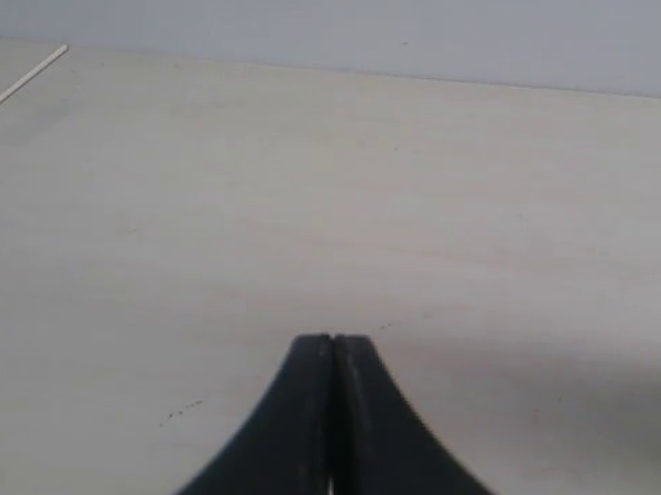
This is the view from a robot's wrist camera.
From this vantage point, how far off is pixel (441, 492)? 7.3 cm
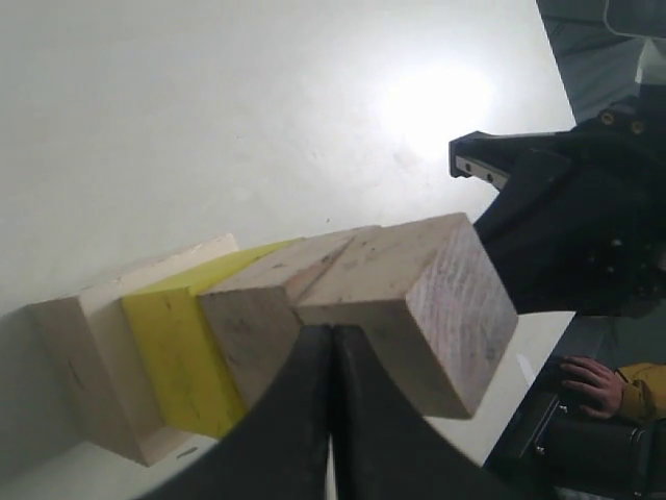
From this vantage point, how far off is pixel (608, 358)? 220.1 cm
